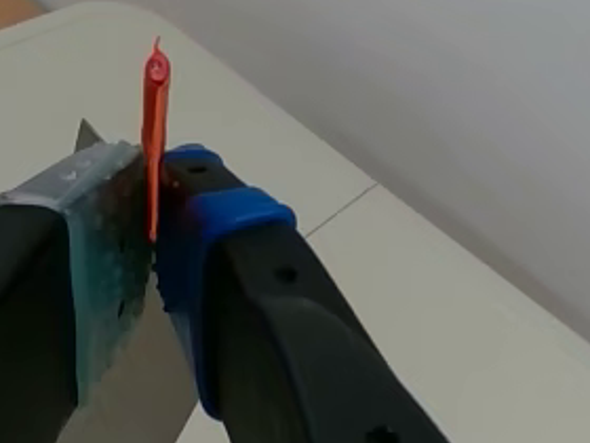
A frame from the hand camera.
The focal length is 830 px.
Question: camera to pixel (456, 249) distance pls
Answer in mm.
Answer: The camera sees pixel (456, 249) at a depth of 579 millimetres.

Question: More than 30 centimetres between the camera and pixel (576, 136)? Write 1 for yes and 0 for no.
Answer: 1

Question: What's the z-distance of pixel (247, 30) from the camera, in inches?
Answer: In camera coordinates, pixel (247, 30) has a depth of 31.2 inches.

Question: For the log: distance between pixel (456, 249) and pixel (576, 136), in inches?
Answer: In the real scene, pixel (456, 249) and pixel (576, 136) are separated by 5.9 inches, point to point.

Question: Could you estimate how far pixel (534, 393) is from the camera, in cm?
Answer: The distance from the camera to pixel (534, 393) is 51.6 centimetres.

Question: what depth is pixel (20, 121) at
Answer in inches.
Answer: Pixel (20, 121) has a depth from the camera of 21.0 inches.

